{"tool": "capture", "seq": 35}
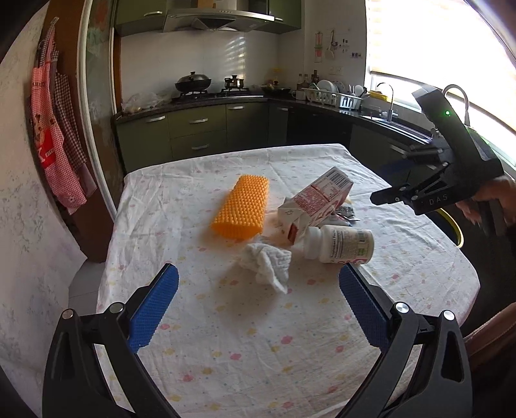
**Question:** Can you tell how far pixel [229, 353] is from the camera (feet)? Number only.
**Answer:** 0.5

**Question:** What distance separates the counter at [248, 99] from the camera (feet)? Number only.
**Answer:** 4.7

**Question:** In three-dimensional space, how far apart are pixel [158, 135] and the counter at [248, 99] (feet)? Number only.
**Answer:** 2.5

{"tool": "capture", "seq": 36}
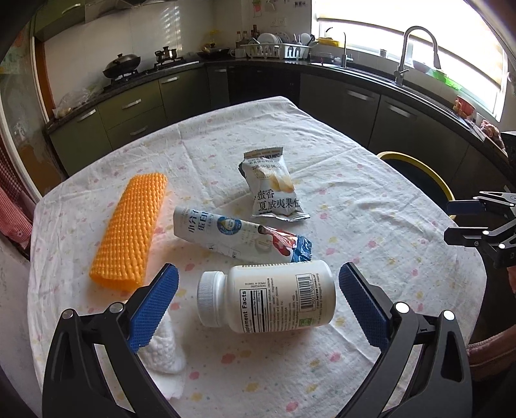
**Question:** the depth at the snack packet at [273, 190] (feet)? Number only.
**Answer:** 0.6

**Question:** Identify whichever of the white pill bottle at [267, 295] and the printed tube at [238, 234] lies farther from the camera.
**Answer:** printed tube

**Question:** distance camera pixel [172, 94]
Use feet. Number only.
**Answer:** 3.8

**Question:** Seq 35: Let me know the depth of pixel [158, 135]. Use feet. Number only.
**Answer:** 4.2

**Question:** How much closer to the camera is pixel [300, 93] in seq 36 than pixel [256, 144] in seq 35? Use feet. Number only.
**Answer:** 2.9

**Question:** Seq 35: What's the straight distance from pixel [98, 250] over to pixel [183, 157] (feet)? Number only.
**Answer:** 3.1

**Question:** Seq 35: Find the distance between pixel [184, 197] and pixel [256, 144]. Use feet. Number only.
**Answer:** 4.9

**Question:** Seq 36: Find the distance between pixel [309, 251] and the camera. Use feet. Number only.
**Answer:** 0.5

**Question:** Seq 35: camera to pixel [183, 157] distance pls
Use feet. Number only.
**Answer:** 4.8

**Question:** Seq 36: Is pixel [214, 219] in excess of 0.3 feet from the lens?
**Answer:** yes

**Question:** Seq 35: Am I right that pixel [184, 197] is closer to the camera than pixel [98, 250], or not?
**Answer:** yes

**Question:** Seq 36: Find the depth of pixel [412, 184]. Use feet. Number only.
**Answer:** 0.8

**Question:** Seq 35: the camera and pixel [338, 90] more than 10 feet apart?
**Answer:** no

